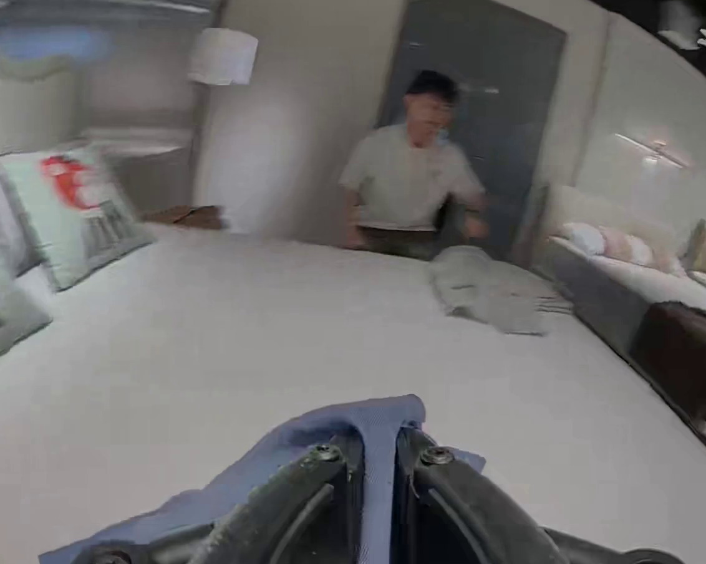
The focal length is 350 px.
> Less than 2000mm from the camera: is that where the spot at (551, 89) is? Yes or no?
no
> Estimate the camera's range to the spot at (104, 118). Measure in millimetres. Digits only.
1422
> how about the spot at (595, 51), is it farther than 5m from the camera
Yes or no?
no
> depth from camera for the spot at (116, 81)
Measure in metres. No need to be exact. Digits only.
1.41
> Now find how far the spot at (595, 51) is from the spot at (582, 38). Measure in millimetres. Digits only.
176
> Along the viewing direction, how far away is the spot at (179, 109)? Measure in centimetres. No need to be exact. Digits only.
207
